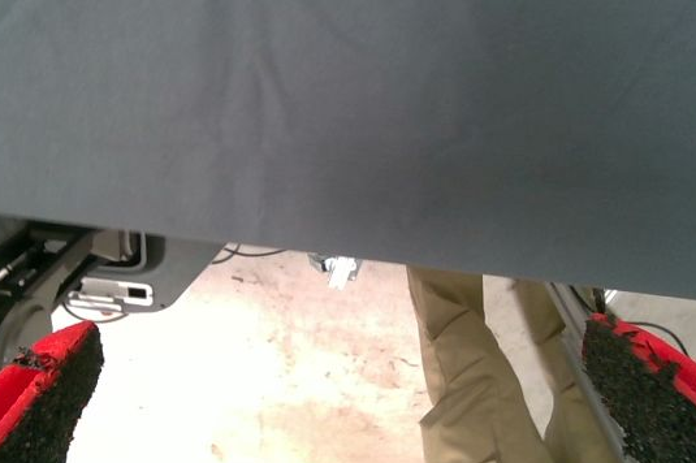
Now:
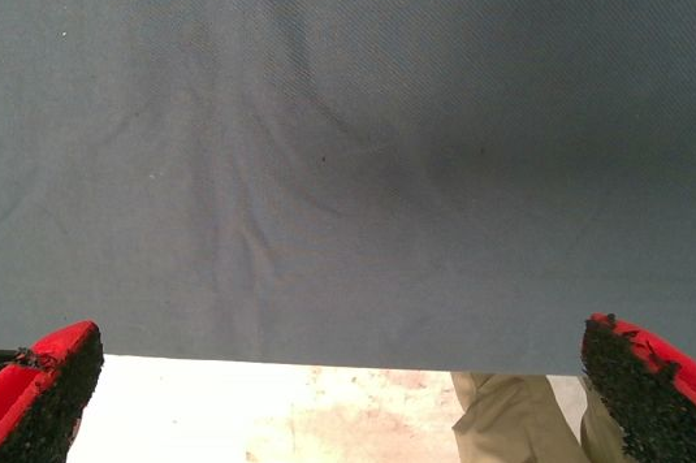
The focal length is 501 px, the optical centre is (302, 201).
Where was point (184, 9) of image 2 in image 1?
out of view
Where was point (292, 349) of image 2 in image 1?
[294, 229]
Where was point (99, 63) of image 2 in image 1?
out of view
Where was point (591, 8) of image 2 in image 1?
out of view
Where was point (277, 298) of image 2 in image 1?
[285, 160]
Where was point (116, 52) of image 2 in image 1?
out of view
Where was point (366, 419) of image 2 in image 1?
[336, 417]
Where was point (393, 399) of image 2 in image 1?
[366, 398]
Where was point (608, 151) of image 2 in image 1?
out of view
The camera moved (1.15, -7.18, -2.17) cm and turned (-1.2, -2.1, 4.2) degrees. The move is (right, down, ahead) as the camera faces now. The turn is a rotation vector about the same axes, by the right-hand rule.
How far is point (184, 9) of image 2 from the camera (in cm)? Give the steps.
Match in image 1: out of view, so can't triangulate
Depth ≈ 17.3 cm
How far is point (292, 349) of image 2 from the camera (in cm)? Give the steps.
Match in image 1: (294, 229)
Lens distortion: small
Without the rotation = (294, 229) rotated by (1.2, 2.1, -4.2) degrees = (314, 218)
Parallax in y = 218 - 349 = -131 px
Pixels from centre = 218 - 201 = 17 px
Depth = (focal length * move down - pixels from centre * move ahead) / parallax = (501 * (-7.18) - 17 * (-2.17)) / (-131) = (-3597.18 - (-36.89)) / (-131) = -3560.29 / (-131) = 27.2 cm
